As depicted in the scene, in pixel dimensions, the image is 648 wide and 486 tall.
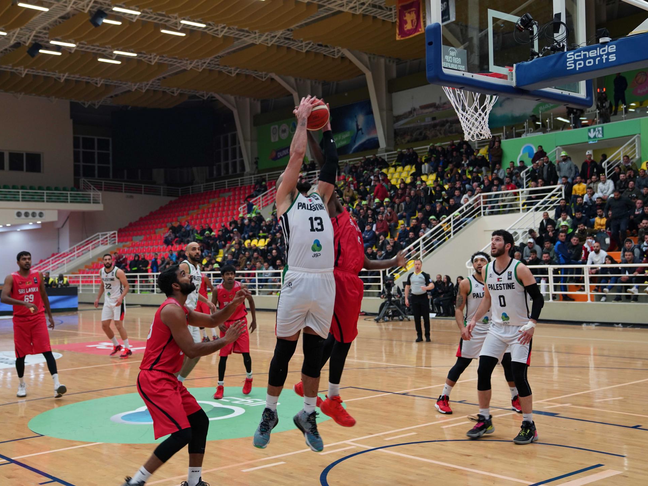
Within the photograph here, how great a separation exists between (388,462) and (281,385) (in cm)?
129

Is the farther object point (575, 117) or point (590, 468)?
point (575, 117)

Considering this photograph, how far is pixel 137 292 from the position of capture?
29762 millimetres

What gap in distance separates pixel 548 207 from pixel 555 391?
38.3 feet

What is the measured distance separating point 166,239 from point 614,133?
20.2 metres

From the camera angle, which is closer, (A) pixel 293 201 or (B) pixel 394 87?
(A) pixel 293 201

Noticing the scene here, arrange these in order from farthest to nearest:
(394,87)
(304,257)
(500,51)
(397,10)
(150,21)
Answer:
(394,87) → (150,21) → (397,10) → (500,51) → (304,257)

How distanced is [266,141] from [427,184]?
1502cm

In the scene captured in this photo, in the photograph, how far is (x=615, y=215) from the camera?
16.3 metres

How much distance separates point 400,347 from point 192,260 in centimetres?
590

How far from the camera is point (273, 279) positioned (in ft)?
80.6

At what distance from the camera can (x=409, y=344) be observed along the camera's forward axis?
45.8ft

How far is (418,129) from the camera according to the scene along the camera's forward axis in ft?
97.5

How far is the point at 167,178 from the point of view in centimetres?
4264

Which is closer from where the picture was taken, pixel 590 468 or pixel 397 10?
pixel 590 468

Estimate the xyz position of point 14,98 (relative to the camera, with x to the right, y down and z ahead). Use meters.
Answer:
(-16.36, -7.63, 36.53)

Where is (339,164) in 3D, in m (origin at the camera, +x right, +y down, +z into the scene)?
(0.76, -3.81, 33.65)

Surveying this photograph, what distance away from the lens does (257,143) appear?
37605 mm

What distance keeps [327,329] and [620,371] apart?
6.62 metres

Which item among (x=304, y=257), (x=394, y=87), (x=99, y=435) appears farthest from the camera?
(x=394, y=87)

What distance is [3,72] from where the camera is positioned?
32481 millimetres

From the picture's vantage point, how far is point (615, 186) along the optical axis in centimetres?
1751

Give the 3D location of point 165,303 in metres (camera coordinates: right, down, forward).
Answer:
(-1.12, 0.42, 4.86)
